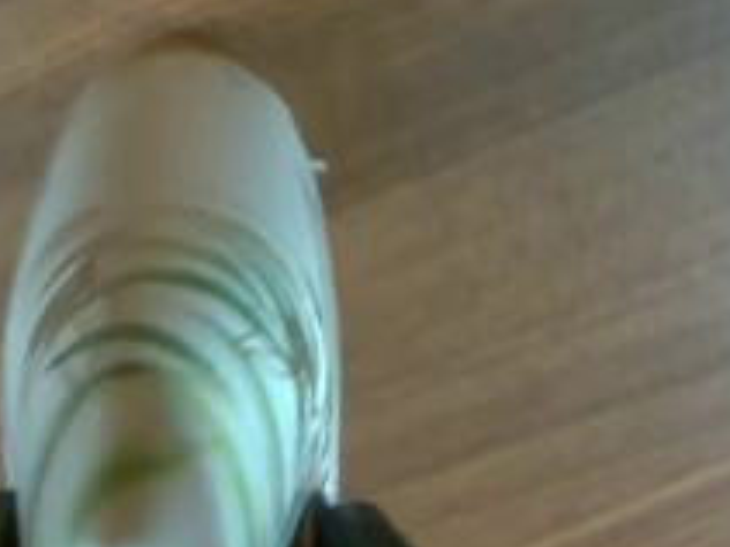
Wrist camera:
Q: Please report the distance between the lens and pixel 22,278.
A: Roughly 23.4cm.
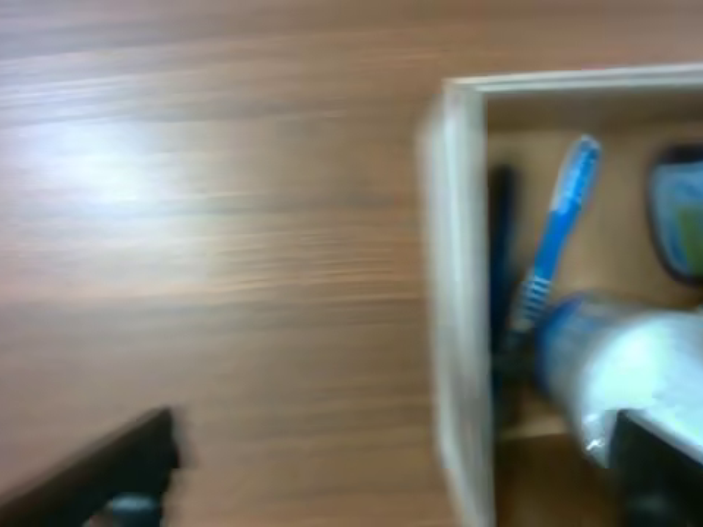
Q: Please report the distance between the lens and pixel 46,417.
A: Roughly 29.0cm.
